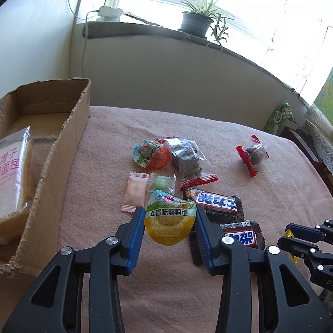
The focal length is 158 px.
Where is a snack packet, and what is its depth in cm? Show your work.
Pixel: (151, 155)
Endpoints: (135, 146), (168, 163)
Size in pixels = sqrt((168 - 135)^2 + (163 - 146)^2) = 37 px
True size: about 4.6 cm
Distance = focal length * true size / size in pixels = 158 * 4.6 / 37 = 19.6 cm
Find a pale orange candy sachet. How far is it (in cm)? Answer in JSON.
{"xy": [134, 192], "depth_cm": 15.8}
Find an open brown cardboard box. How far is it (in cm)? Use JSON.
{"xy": [76, 123], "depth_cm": 14.5}
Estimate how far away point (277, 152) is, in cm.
32.2
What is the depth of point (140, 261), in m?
0.113
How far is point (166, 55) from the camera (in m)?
0.517
